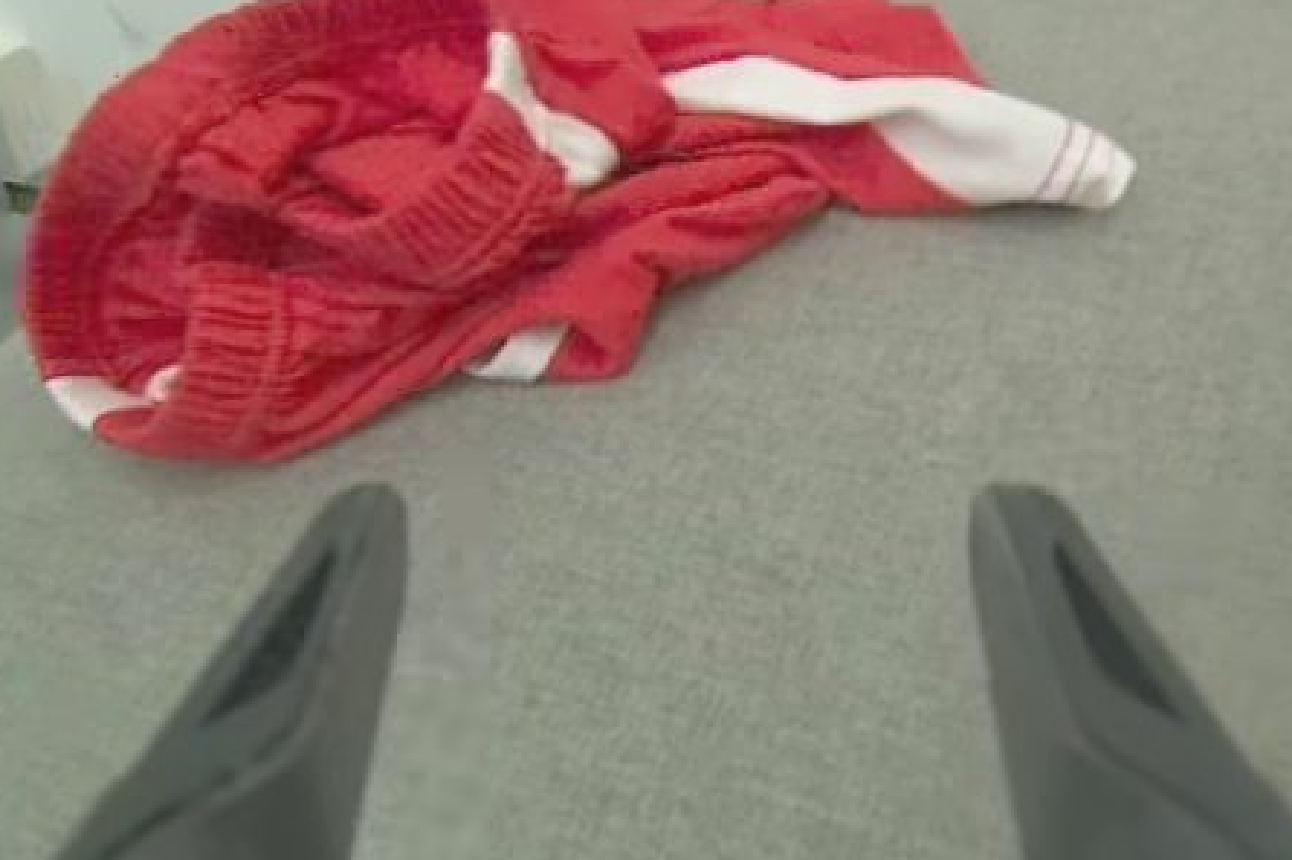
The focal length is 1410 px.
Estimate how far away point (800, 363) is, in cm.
27.6
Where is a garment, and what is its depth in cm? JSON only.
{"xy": [360, 212], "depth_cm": 27.0}
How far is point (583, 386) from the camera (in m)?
0.28
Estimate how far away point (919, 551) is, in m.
0.24
